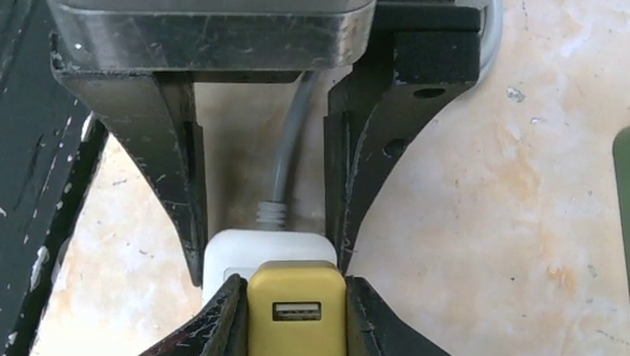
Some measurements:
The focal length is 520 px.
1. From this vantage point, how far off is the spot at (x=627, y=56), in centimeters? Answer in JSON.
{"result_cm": 24.0}
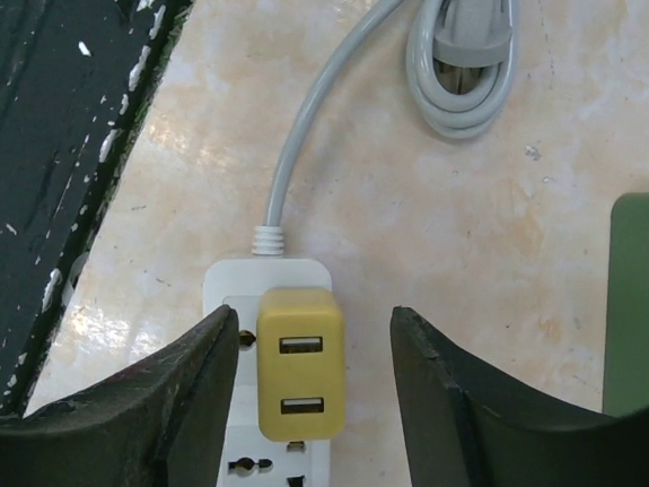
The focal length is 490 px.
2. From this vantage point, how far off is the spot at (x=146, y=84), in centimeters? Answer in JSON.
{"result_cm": 20.2}
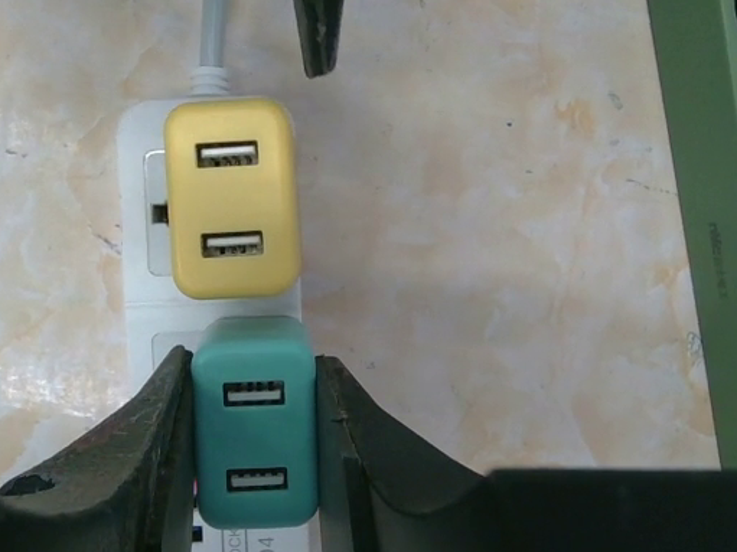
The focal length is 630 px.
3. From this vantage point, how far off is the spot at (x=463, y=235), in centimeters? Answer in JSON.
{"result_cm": 21.0}
